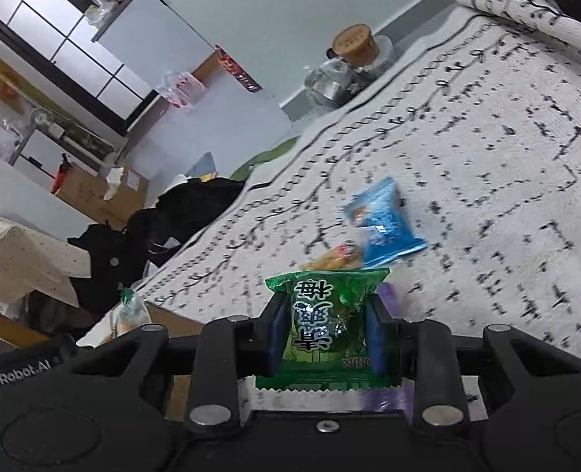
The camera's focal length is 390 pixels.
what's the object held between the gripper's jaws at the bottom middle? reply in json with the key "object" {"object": "shiny green packet"}
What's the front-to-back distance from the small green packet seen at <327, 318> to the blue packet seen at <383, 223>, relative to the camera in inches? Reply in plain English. Behind the small green packet seen at <327, 318>, at a greater camera distance, sits the blue packet seen at <383, 223>, by 5.6 inches.
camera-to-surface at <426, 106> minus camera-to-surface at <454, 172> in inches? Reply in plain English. Along the optical axis, the surface at <426, 106> is offset behind the surface at <454, 172> by 1.9 inches.
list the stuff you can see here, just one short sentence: there are green, blue, purple and orange-tan packets, a floral-patterned surface, a glass jar, some black fabric, cardboard and a black gripper.
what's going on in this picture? a black gripper is holding a shiny packet above a surface with a floral pattern, with a few more small packets lying nearby and some clutter in the background.
